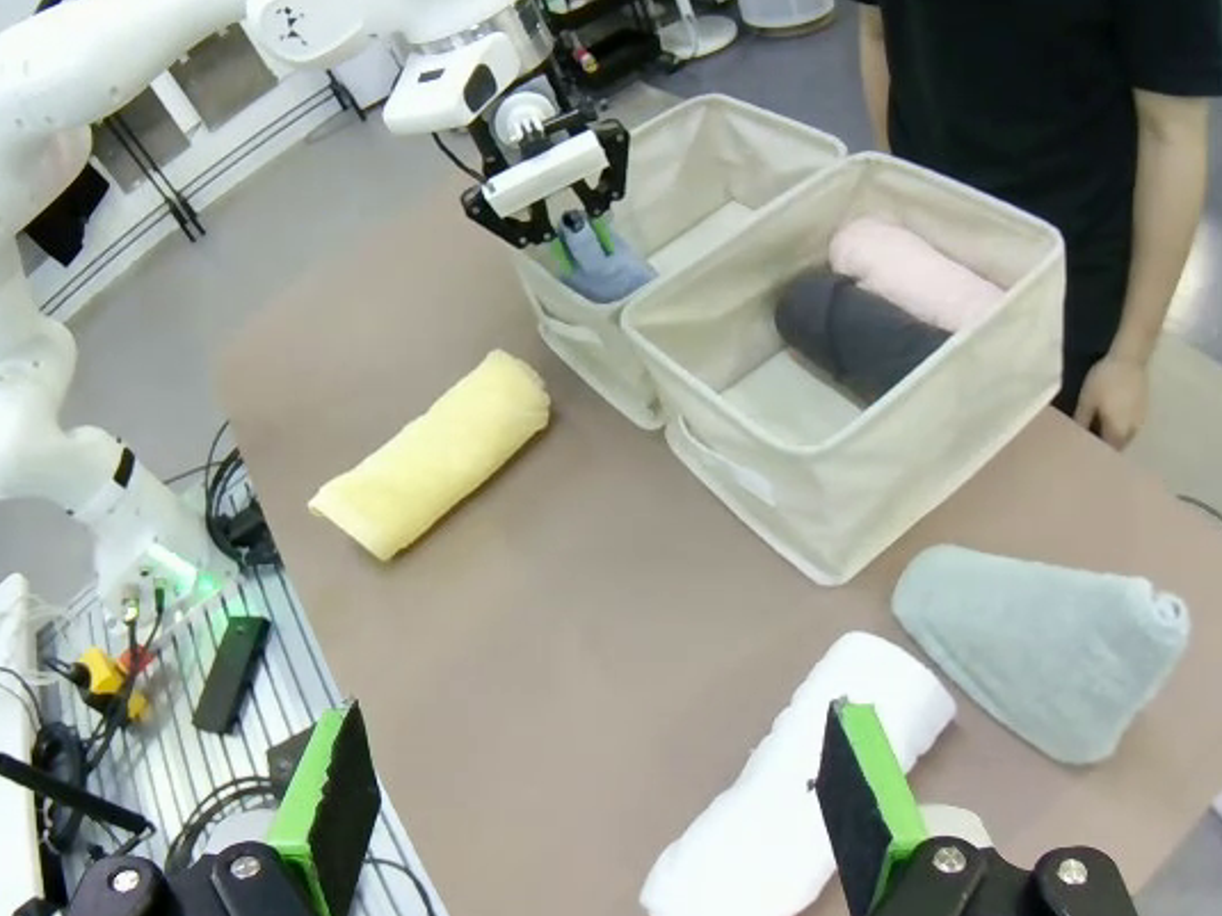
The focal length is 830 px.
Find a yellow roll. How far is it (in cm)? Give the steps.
Location: (448, 451)
Edges: (346, 531), (539, 379)
Size in pixels = √((539 − 346)² + (531 − 379)²) = 246 px
Real size ≈ 21.7 cm
Distance from the camera = focal length × real size / size in pixels = 830 × 21.7 / 246 = 73.2 cm
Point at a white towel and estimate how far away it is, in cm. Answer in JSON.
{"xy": [752, 862], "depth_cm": 41.6}
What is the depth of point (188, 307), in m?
3.283
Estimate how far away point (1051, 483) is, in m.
0.553
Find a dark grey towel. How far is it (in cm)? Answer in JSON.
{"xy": [843, 330], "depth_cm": 61.6}
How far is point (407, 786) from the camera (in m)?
0.598
